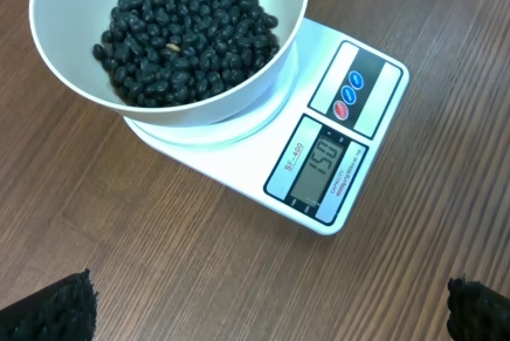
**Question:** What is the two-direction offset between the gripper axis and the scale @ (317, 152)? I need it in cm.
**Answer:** 2.7 centimetres right; 4.5 centimetres down

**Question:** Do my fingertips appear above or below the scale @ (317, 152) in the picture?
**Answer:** below

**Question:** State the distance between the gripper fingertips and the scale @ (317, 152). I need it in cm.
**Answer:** 19.2 centimetres

